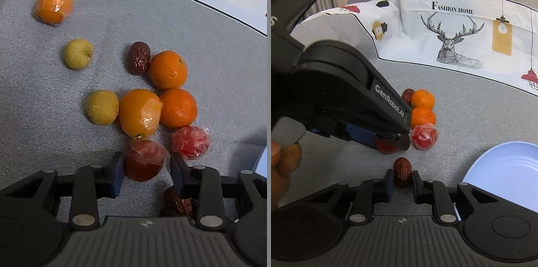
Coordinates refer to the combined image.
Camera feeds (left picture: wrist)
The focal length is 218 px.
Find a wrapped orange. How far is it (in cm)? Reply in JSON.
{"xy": [141, 113], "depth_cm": 16.2}
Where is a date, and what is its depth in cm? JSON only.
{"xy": [139, 57], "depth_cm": 19.5}
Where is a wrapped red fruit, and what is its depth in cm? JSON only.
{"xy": [144, 160], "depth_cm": 14.5}
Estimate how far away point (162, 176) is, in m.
0.177
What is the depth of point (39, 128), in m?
0.154
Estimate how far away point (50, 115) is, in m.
0.161
